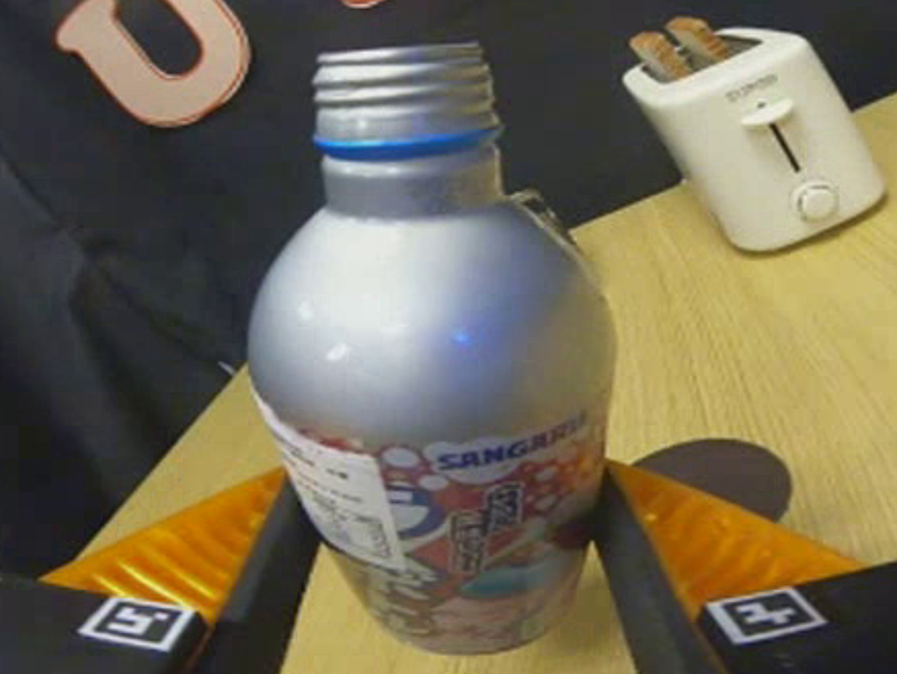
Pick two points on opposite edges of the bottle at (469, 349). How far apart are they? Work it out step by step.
Actual span ≈ 6.1 cm
Edge pixels: (250, 328), (612, 363)
Span in the image = √((612 - 250)² + (363 - 328)²) = 364 px
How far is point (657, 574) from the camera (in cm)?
9.2
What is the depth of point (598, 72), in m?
0.796
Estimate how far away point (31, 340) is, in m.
1.173
